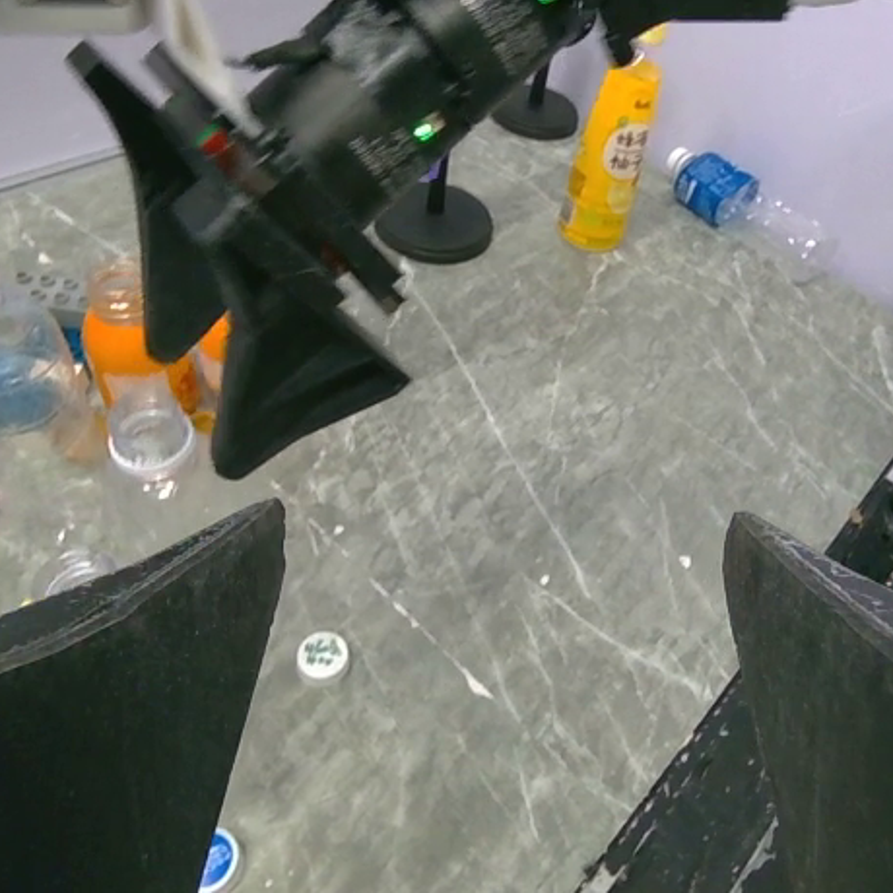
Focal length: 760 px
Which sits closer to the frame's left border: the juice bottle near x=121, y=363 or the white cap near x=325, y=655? The juice bottle
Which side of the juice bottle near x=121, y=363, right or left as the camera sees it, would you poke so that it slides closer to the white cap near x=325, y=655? Left
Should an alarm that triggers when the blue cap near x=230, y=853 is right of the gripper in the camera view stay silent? Yes
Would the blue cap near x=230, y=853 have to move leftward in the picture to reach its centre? No
